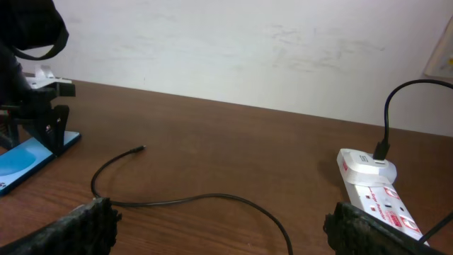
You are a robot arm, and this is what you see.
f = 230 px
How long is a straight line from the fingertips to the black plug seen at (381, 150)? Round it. 34 centimetres
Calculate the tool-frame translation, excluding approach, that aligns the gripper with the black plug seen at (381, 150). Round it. 23 centimetres right; 10 centimetres down
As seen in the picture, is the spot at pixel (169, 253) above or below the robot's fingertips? below
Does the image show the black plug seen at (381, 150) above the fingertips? yes
